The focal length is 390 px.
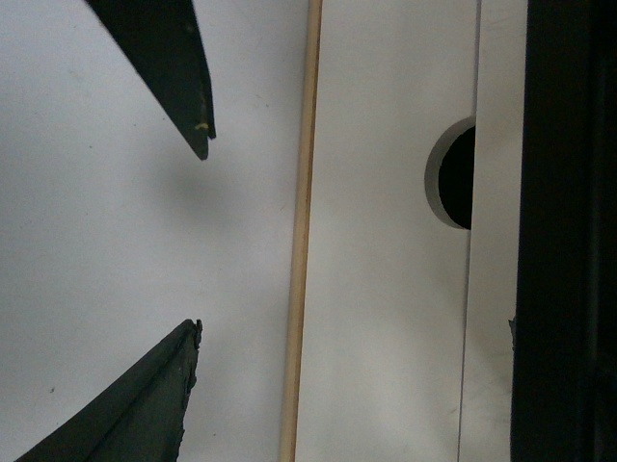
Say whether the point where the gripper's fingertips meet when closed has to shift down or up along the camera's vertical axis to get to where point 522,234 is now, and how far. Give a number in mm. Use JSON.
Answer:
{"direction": "up", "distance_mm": 23}

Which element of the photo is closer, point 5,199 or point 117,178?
point 5,199

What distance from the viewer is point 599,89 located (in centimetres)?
6.5

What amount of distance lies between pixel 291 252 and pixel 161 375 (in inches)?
6.25

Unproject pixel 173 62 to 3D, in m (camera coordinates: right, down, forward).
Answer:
(-0.026, -0.033, 0.072)

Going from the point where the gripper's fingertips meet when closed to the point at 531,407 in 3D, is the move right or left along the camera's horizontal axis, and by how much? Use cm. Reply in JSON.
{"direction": "right", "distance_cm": 3.5}

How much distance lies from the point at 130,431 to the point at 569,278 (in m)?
0.085

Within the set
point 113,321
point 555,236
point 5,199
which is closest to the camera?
point 555,236

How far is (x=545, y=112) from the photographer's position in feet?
0.227

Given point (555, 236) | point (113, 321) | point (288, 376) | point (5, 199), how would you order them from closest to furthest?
point (555, 236) < point (5, 199) < point (113, 321) < point (288, 376)

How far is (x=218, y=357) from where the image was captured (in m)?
0.207

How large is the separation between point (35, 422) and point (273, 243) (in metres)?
0.139

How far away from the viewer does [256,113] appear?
22.3 centimetres

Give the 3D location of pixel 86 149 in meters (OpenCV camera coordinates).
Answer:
(-0.102, -0.040, 0.175)

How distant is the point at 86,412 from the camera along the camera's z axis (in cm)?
7.0

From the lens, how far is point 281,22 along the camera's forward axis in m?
0.235

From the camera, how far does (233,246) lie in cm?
21.3

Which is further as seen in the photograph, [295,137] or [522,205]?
[295,137]

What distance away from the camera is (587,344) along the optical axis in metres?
0.069

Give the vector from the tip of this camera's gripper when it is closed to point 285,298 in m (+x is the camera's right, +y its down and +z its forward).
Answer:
(-0.022, 0.016, 0.133)

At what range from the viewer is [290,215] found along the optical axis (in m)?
0.237

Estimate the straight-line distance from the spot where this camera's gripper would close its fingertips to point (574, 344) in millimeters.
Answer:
51

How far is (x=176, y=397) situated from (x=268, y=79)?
0.192m

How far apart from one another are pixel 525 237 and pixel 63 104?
0.619ft

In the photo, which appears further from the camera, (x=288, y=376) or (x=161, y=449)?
(x=288, y=376)

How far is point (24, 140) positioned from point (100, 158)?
0.096ft

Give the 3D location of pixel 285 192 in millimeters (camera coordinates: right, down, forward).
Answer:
(-14, -26, 235)
